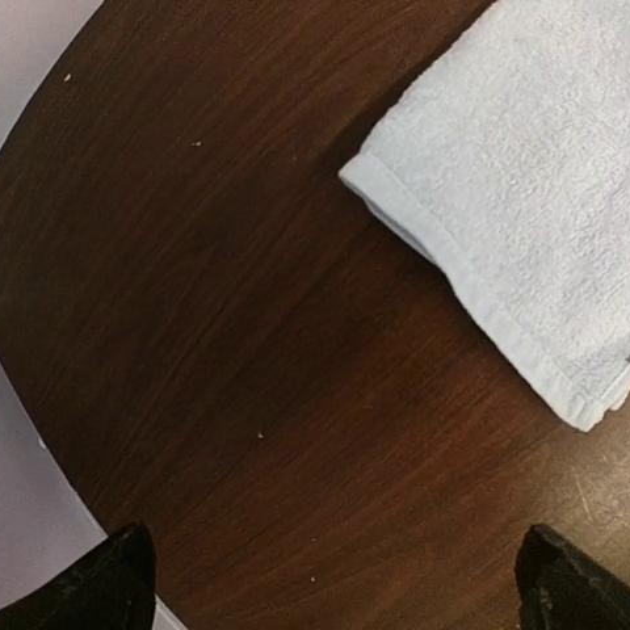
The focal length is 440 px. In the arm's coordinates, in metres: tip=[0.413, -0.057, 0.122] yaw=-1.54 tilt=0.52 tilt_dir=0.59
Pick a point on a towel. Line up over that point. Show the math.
Towel: at (558, 163)
Where the gripper would land: (406, 444)
Gap right in the picture ≈ 0.072 m
Gap up in the picture ≈ 0.126 m
Picture right, in the arm's axes = (cos(yaw), sin(yaw)) = (cos(-1.54), sin(-1.54)) = (0.031, -1.000)
Picture up, in the arm's axes = (-sin(yaw), cos(yaw)) = (1.000, 0.031)
Move = gap right * picture right + gap up * picture up = 0.072 * (0.031, -1.000) + 0.126 * (1.000, 0.031) = (0.128, -0.068) m
New position = tip + move = (0.413, -0.057) + (0.128, -0.068) = (0.541, -0.125) m
Distance to move = sqrt(0.128^2 + (-0.068)^2) = 0.145 m
Lined up before the move (within 0.02 m)? 0.145 >= 0.02, so no
